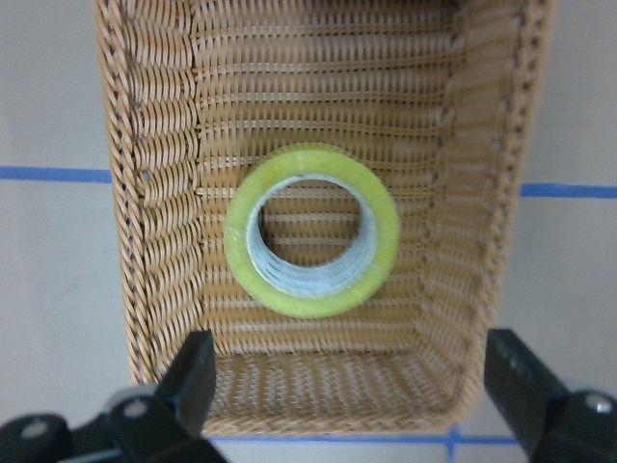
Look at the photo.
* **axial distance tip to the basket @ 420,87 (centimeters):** 17.2
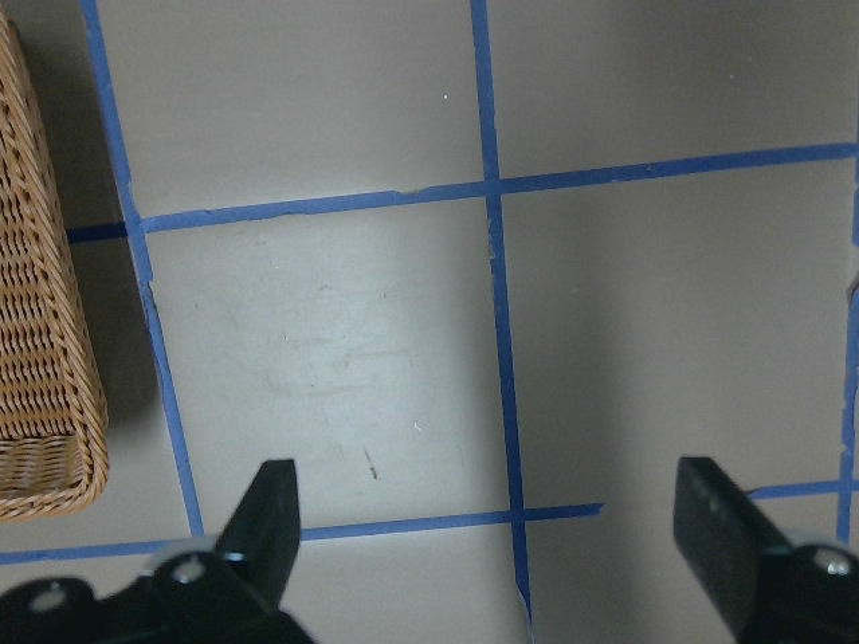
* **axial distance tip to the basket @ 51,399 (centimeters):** 25.0
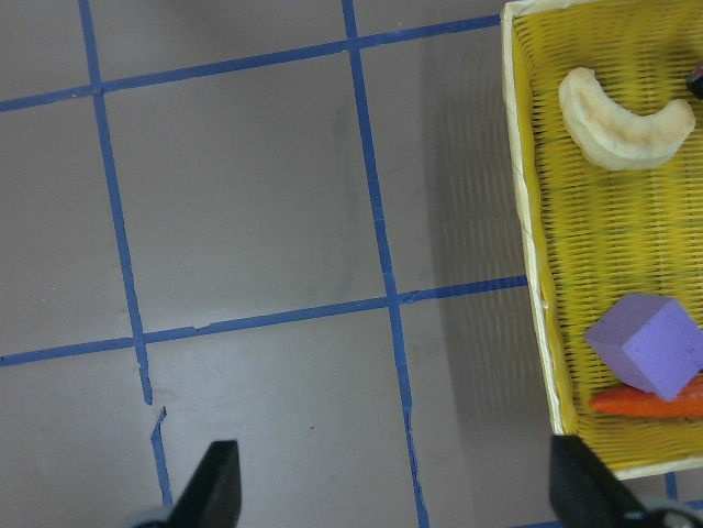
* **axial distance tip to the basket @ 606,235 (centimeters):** 31.0
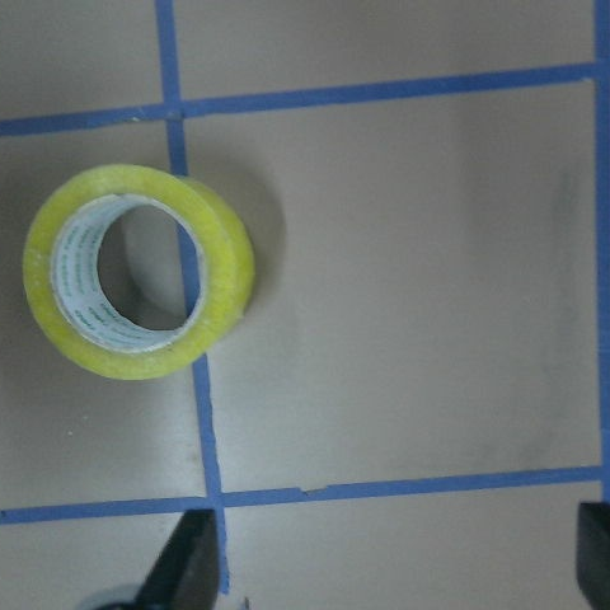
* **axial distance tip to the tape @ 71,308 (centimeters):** 15.3
